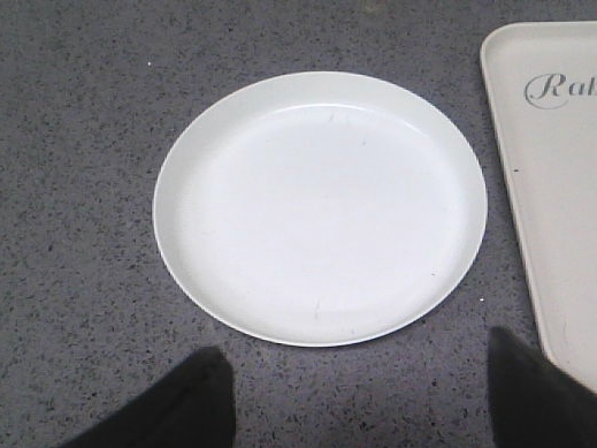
Measured across, the plate at pixel (320, 207) comes to 0.183m.
The camera sees the plate at pixel (320, 207) at a depth of 0.334m.
